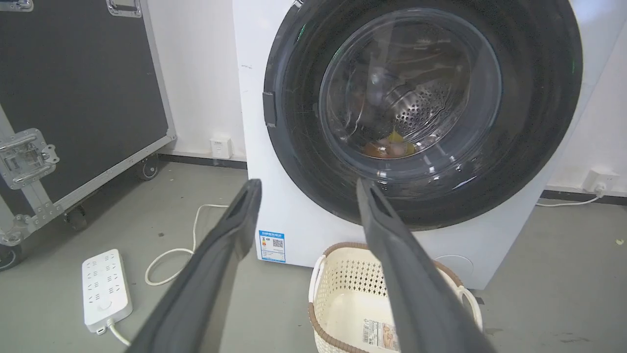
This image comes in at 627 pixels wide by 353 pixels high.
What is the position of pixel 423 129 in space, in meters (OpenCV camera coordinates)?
(0.218, -0.082, 0.470)

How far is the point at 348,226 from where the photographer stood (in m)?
0.57

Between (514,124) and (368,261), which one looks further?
(368,261)

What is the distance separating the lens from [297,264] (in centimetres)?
66.6

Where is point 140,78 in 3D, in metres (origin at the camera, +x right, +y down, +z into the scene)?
(-0.693, -0.375, 0.933)

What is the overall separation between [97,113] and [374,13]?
3.015 feet

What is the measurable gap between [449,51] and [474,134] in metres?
0.16

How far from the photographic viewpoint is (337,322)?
55.9 cm

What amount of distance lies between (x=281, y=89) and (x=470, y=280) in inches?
25.47

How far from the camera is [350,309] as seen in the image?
1.927ft

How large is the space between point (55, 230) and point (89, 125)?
0.42 meters

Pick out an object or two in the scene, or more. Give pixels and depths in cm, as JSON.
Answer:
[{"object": "steel drum", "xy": [421, 105], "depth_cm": 45.1}]

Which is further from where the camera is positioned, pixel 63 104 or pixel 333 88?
pixel 63 104

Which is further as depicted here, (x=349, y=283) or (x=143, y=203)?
(x=143, y=203)

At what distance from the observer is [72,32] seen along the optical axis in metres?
0.65

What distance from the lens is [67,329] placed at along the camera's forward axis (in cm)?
52.4

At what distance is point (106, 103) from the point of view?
0.80 m

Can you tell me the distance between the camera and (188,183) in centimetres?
109.8
